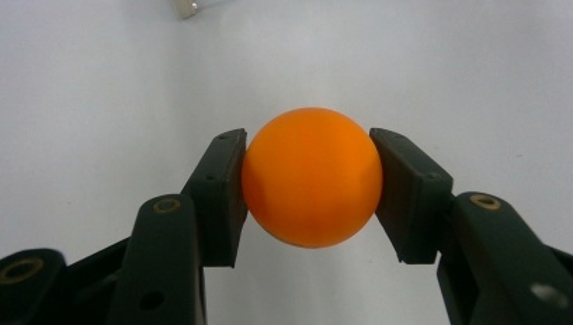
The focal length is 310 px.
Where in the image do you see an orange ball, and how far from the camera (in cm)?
(311, 186), 8.4 cm

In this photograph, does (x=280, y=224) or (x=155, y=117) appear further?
(x=155, y=117)

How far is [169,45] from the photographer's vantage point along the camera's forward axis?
180 mm

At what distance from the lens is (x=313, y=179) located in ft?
0.275

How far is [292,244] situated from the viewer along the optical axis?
0.092 m

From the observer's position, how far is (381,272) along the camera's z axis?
17.2 centimetres

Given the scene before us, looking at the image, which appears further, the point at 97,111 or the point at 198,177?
the point at 97,111

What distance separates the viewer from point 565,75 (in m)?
0.169

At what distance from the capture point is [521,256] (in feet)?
0.182

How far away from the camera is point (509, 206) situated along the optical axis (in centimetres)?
7.0

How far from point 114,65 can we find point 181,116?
2.05 inches

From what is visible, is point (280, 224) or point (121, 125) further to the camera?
point (121, 125)

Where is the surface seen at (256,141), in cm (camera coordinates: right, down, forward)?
(-0.9, -0.6, 9.4)

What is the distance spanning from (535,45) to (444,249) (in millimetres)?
163

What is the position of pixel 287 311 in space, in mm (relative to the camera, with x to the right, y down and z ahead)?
(0, 85, 174)

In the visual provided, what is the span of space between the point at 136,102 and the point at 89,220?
0.248 feet

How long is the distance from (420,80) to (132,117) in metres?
0.169

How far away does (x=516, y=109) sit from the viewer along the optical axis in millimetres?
170
